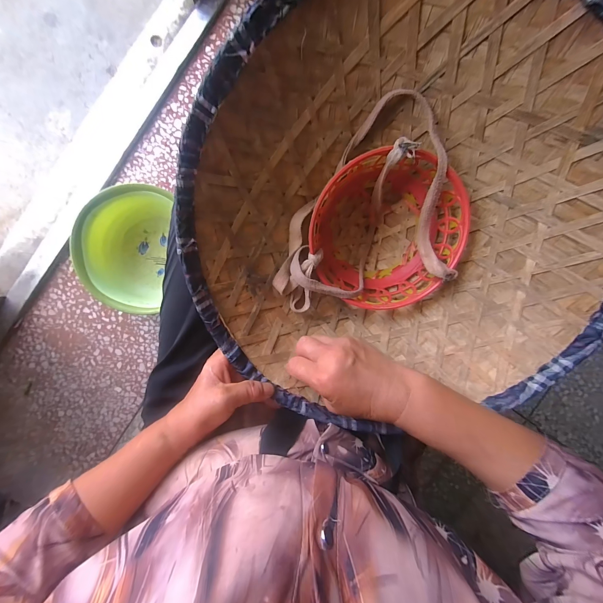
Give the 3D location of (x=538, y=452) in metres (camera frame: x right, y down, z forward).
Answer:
(0.197, 0.125, 0.228)

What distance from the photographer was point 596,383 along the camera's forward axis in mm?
835

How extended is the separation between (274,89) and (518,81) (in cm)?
22.1

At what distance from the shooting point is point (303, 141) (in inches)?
11.47

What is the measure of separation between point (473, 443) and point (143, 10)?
3.353 feet

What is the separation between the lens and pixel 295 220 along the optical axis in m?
0.329

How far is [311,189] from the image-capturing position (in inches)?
12.95

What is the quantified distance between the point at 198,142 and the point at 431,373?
34.3 cm

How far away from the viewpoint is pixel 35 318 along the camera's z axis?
0.643m

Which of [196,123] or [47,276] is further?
[47,276]

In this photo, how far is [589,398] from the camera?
83.2 centimetres

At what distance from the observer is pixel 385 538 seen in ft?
0.581

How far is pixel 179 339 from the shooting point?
31.0cm

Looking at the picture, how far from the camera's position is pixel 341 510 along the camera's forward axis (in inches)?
7.56

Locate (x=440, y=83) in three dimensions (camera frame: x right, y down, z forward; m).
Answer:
(0.136, -0.214, 0.269)

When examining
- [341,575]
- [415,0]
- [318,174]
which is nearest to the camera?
[341,575]

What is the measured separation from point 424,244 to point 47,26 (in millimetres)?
930

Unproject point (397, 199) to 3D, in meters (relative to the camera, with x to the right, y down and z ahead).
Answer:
(0.131, -0.139, 0.374)

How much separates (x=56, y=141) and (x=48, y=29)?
0.232 meters

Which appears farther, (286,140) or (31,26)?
(31,26)

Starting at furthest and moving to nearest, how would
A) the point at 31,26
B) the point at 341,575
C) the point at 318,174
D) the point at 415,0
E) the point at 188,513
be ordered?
the point at 31,26
the point at 318,174
the point at 415,0
the point at 188,513
the point at 341,575

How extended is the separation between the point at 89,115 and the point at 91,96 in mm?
61

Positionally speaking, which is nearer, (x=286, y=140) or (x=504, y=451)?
(x=504, y=451)
